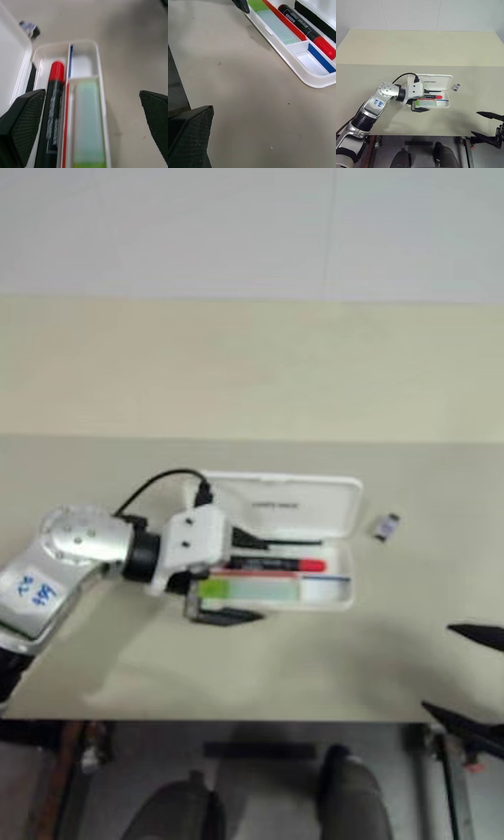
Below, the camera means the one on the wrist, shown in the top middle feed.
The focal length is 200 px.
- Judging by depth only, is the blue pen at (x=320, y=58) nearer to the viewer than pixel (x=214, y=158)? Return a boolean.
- False
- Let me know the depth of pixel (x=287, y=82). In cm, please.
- It's roughly 22.5 centimeters from the lens.
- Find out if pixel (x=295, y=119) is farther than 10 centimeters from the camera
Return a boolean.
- True
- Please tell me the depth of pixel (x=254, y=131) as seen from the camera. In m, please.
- 0.179 meters, roughly.
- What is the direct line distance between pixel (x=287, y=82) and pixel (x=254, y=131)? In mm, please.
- That's roughly 74 millimeters.
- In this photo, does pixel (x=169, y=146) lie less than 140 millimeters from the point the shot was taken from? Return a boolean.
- True
